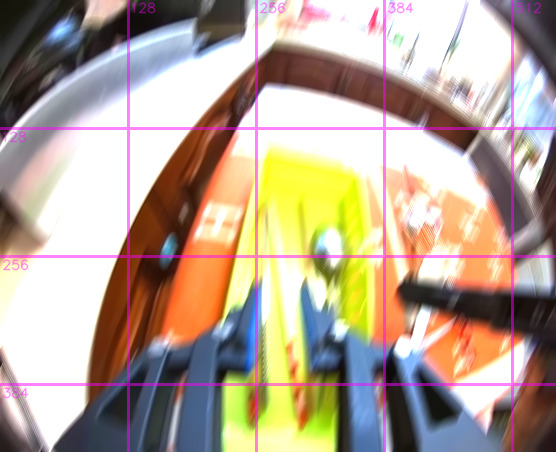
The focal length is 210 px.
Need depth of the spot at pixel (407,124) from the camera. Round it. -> 0.79 meters
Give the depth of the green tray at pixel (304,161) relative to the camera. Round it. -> 0.24 meters
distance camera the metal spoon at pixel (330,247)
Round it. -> 0.22 meters
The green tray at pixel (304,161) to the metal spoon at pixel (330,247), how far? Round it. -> 0.10 meters
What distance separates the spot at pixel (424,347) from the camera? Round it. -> 0.18 meters
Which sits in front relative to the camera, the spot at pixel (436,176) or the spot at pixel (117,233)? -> the spot at pixel (117,233)
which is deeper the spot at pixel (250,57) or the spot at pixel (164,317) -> the spot at pixel (250,57)
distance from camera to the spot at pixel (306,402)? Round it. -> 0.15 meters
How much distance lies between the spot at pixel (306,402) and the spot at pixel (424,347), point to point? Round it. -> 0.15 meters
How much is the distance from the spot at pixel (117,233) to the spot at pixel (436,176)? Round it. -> 0.53 meters
